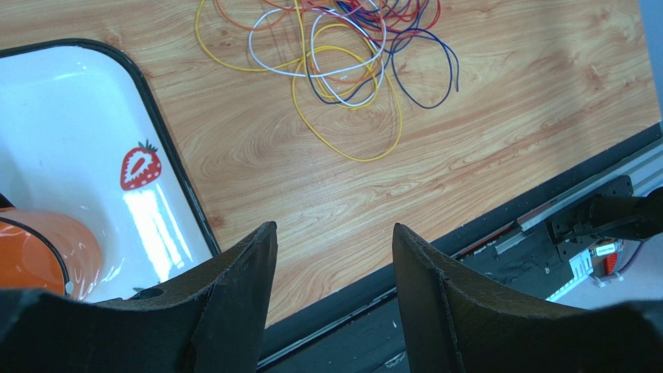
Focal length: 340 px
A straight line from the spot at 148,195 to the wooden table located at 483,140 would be 15.2 inches long.
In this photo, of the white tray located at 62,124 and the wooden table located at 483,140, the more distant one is the wooden table.
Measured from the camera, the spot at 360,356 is 14.4 inches away.
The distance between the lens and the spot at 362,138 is 14.5 inches.
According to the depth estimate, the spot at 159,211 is 11.4 inches from the camera.
